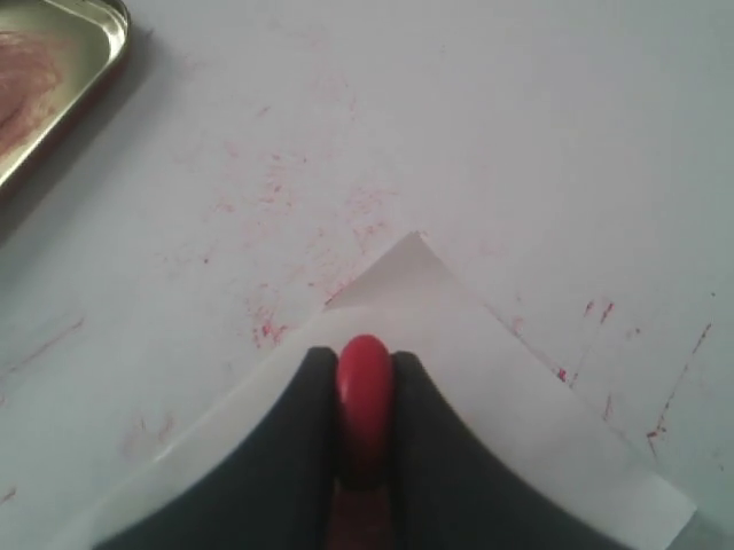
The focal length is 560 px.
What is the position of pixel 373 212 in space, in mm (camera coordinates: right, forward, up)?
(2, 182, 13)

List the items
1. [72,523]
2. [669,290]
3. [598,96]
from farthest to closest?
[598,96], [669,290], [72,523]

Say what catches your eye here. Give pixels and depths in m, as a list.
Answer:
- red stamp [364,399]: 0.100 m
- white paper [505,419]: 0.153 m

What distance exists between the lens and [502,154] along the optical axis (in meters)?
0.190

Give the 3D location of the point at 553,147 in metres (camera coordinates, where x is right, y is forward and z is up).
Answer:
(0.063, 0.191, 0.035)

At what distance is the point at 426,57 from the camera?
20.9 centimetres

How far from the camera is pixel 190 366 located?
0.534ft

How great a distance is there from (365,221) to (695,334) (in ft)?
0.335

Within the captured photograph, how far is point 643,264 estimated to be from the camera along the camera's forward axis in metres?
0.173

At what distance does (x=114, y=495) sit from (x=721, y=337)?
0.567 ft

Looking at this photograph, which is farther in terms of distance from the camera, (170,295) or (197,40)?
(197,40)

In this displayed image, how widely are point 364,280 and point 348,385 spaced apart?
72 mm

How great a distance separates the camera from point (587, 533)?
6.0 centimetres

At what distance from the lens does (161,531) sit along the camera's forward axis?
0.063 m

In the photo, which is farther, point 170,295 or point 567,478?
point 170,295

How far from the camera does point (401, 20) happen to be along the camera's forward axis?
0.713 ft

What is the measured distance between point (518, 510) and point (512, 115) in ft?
0.512

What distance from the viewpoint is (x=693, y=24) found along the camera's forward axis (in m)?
0.213
